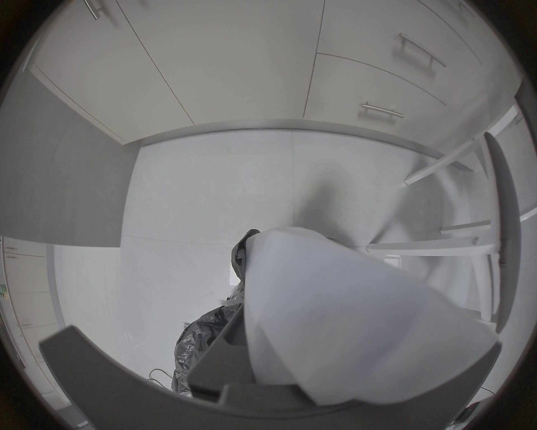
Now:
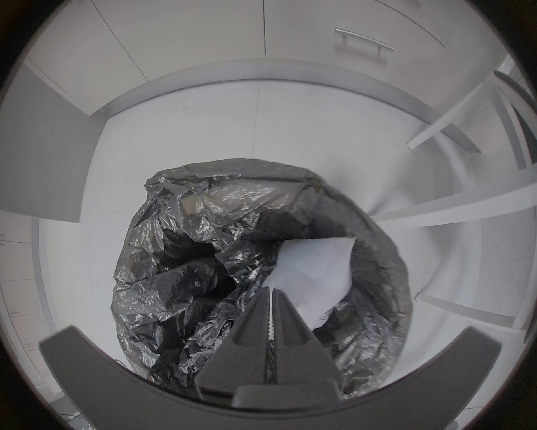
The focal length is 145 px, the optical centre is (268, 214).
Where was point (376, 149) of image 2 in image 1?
[380, 189]
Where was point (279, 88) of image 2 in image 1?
[308, 137]
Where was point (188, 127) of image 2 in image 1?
[237, 171]
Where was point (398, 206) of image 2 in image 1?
[395, 232]
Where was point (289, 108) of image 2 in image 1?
[317, 158]
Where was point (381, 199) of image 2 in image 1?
[382, 228]
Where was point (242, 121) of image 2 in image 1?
[282, 170]
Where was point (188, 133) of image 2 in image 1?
[237, 177]
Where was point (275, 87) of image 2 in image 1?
[304, 136]
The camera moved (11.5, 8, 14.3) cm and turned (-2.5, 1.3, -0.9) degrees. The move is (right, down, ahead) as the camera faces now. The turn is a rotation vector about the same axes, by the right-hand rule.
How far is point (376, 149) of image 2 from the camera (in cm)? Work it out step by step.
Same point in image 1: (380, 189)
Lens distortion: too large to triangulate
Depth ~ 34.4 cm
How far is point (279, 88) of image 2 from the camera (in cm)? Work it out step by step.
Same point in image 1: (308, 137)
Lens distortion: too large to triangulate
Depth ~ 37.2 cm
